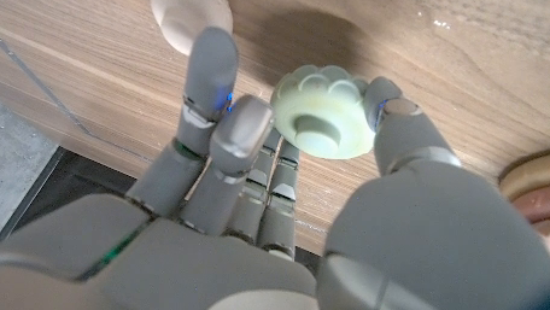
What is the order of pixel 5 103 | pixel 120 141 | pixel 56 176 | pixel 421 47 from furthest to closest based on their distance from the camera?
pixel 56 176
pixel 5 103
pixel 120 141
pixel 421 47

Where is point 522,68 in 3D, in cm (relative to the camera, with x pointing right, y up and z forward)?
(12.0, 3.8, 14.0)

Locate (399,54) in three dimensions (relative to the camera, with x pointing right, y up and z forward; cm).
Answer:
(6.8, 5.0, 15.6)

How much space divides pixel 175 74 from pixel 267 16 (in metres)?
0.117

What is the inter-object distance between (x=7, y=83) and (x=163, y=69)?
1.255ft

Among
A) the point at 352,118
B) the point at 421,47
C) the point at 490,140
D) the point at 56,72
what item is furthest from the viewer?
the point at 56,72

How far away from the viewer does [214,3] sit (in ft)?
0.496

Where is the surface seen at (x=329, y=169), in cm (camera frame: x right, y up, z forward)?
(5.9, -1.5, 29.7)

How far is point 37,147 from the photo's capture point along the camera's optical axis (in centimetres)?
68.5

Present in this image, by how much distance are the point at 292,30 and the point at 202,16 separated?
5.2 centimetres

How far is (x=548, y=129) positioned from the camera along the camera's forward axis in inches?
6.51

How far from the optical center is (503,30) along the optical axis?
130 mm

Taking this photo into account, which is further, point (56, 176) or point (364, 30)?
point (56, 176)

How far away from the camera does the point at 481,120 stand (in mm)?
175

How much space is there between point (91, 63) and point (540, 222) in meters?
0.392

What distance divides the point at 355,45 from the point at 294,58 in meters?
0.040

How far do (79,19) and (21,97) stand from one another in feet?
1.222

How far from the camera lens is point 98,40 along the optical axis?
23.8cm

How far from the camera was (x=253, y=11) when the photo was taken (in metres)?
0.162

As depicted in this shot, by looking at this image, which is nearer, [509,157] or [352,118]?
[352,118]

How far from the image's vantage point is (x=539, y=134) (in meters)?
0.170

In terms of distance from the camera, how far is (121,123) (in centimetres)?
39.8

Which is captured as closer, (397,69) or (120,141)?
(397,69)
